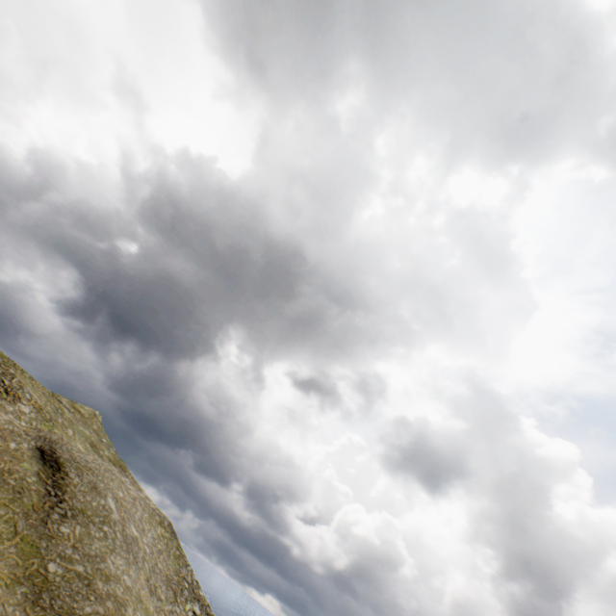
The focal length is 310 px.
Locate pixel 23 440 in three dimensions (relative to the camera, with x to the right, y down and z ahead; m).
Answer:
(-26.16, 12.17, 28.33)

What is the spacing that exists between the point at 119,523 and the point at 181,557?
16.7 meters

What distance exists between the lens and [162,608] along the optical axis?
3011 centimetres

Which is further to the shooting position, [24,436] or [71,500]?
[24,436]

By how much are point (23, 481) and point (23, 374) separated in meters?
22.8

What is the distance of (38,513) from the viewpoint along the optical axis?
22297 millimetres

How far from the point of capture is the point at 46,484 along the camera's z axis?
25578mm

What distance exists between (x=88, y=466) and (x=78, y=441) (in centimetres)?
1052

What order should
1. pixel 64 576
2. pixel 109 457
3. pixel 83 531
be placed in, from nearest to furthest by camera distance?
1. pixel 64 576
2. pixel 83 531
3. pixel 109 457

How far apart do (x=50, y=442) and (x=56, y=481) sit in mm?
6716

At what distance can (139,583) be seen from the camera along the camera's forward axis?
88.6 feet

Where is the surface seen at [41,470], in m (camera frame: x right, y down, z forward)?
(-22.98, 14.00, 26.59)

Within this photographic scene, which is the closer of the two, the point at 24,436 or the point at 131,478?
the point at 24,436

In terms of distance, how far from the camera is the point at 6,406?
31016mm

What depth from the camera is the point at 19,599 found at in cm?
1652

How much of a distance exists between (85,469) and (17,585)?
15.3 metres

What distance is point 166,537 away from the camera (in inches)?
1624

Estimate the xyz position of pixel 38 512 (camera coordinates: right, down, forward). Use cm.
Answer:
(-1960, 1485, 2236)

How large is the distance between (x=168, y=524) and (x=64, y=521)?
26.1m

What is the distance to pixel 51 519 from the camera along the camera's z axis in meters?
22.7

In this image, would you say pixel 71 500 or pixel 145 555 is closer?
pixel 71 500

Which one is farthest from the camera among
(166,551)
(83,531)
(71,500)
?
(166,551)

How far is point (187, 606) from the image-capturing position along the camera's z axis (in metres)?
34.7
